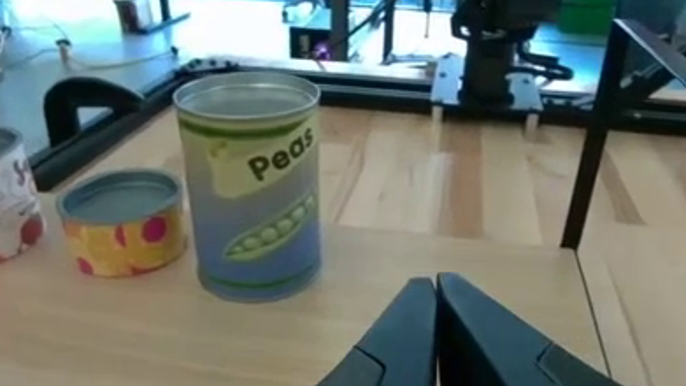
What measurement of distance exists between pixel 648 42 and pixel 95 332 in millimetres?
278

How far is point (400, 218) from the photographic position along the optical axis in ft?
1.475

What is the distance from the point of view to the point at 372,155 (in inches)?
21.84

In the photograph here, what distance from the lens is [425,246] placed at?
333mm

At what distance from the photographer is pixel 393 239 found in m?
0.339

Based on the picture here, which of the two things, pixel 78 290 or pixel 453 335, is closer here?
pixel 453 335

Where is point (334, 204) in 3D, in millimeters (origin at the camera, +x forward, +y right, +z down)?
(468, -6, 9)

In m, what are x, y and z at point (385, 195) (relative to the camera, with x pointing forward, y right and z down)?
(0.485, 0.037, 0.002)

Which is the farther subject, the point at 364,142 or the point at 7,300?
the point at 364,142

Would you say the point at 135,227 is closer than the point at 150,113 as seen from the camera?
Yes

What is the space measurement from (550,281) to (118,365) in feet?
0.713

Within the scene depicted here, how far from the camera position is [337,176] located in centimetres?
51.4

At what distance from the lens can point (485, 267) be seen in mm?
313

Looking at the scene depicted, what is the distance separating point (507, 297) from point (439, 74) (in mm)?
486

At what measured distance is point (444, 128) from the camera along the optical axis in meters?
0.620

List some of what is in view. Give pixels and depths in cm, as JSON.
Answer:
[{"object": "low yellow-red can", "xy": [123, 221], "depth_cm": 29.8}]

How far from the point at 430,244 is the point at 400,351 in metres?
0.267

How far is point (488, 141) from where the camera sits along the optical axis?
1.940 feet
